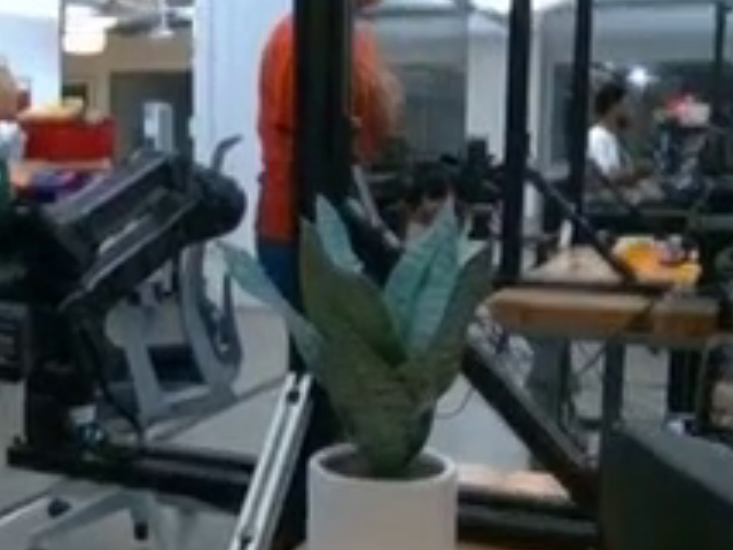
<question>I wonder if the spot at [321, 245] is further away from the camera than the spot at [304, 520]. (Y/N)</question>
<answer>N</answer>
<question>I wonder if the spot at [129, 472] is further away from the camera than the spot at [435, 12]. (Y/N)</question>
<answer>N</answer>
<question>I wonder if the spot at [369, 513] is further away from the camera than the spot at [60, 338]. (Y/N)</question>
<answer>N</answer>
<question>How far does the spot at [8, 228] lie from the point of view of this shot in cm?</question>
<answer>By my estimate, the spot at [8, 228] is 88.2 centimeters from the camera.</answer>
